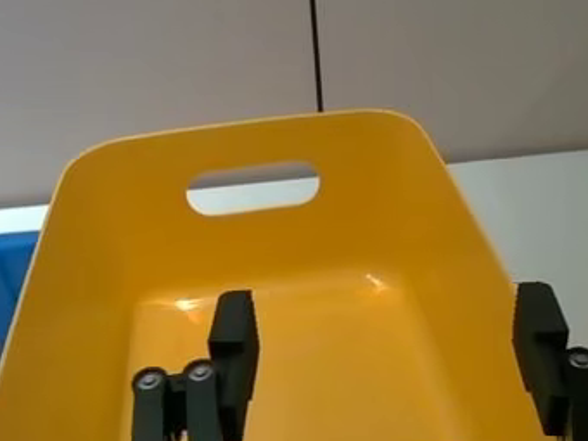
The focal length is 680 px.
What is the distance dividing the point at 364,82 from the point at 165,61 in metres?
0.148

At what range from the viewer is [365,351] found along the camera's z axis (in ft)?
1.284

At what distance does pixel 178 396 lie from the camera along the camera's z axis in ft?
0.491

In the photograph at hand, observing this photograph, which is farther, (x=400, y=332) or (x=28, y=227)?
(x=28, y=227)

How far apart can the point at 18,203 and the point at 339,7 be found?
30.3 centimetres

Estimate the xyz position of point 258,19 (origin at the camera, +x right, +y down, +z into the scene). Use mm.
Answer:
(-24, -143, 492)

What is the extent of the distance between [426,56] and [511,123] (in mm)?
95

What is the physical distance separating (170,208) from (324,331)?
0.115 m

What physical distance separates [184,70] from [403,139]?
8.26 inches

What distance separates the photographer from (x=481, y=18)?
488mm

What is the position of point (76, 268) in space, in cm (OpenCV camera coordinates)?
(-10.8, 2.4, 35.0)

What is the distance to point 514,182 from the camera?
1.706 feet

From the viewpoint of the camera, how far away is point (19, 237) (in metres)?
0.408

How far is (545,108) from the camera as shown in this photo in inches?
20.85

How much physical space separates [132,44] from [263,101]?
10.3 centimetres

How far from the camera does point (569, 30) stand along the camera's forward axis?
1.603 ft

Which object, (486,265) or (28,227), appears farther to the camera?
(28,227)

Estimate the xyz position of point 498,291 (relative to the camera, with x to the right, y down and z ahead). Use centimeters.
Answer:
(8.4, 2.9, 27.2)

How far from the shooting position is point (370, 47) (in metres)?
0.504

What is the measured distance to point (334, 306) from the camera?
16.56 inches

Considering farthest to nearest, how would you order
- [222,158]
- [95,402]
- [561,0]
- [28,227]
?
[28,227] → [561,0] → [222,158] → [95,402]

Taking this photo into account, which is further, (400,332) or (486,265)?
(400,332)

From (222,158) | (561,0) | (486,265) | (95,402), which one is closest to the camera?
(486,265)
